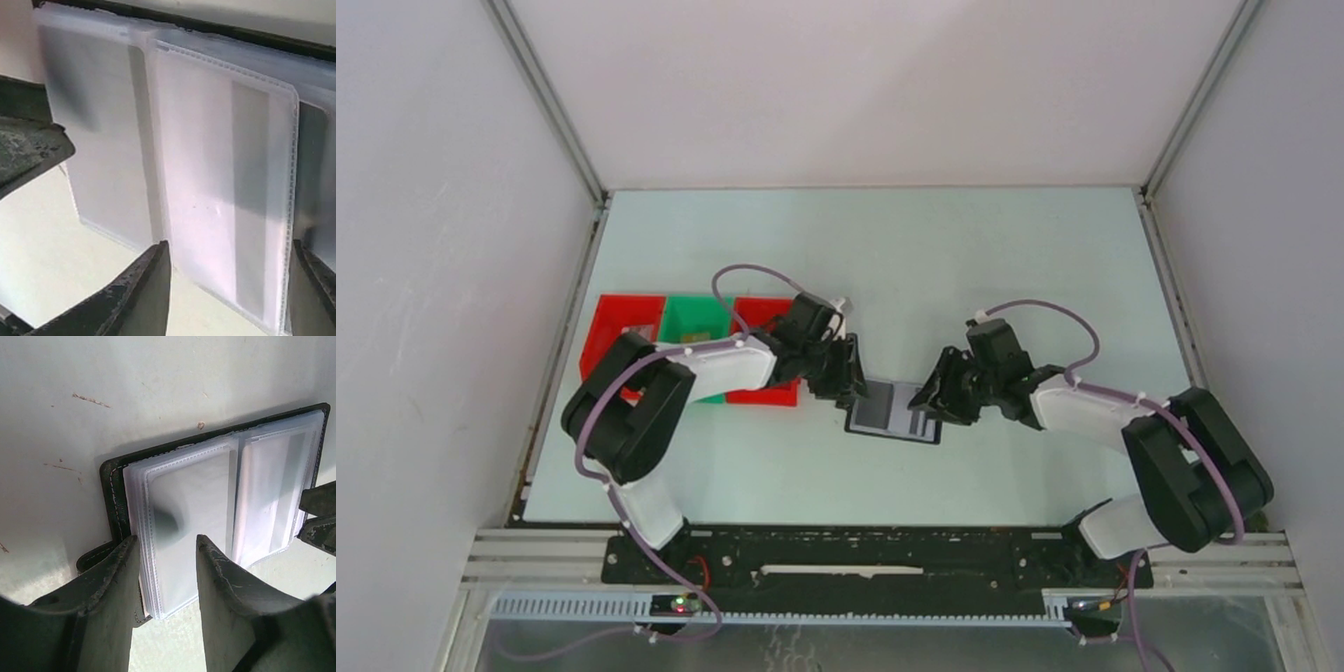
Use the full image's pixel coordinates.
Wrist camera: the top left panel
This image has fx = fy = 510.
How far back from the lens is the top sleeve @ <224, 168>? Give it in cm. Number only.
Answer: 15.5
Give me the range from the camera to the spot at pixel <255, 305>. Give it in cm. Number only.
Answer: 17.2
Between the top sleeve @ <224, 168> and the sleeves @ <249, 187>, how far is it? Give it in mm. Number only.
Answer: 10
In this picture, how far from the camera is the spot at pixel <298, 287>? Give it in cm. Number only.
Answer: 12.3
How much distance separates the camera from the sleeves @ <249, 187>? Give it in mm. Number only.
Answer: 150
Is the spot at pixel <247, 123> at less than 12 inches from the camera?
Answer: Yes.
